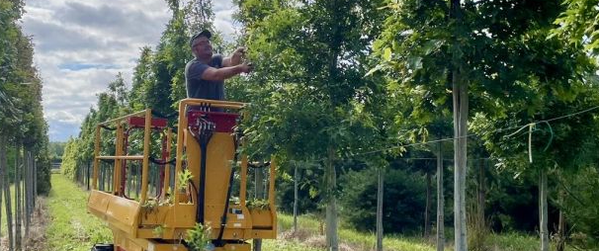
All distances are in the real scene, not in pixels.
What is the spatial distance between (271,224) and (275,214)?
0.21m

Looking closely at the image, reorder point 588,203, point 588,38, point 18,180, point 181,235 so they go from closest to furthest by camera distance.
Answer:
point 588,38
point 181,235
point 588,203
point 18,180

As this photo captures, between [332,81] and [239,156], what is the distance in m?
1.46

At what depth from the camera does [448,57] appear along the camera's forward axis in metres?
5.23

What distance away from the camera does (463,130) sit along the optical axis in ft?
18.5

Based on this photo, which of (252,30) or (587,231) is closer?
(252,30)

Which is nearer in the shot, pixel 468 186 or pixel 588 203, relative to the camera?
pixel 588 203

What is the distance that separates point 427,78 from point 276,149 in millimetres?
1996

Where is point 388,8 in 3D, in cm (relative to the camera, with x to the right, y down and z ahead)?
(97, -128, 629)

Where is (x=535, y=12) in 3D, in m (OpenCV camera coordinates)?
(2.19, -1.06, 5.42)

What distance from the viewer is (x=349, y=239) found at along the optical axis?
56.0 ft

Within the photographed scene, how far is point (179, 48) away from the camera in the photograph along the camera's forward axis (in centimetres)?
1193

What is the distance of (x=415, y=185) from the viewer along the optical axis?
20.8 m

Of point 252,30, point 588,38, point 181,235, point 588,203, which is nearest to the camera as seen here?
point 588,38

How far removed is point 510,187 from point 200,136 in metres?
15.3

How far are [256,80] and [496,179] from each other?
13076mm

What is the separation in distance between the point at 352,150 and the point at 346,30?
1473 millimetres

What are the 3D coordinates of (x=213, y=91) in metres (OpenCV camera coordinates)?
(-1.09, -0.43, 7.27)

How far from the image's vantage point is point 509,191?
19574 millimetres

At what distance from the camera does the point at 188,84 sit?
7250 mm

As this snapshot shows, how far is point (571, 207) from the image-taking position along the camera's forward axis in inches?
458

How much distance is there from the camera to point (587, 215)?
1113 centimetres

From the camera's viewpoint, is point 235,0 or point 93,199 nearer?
point 93,199
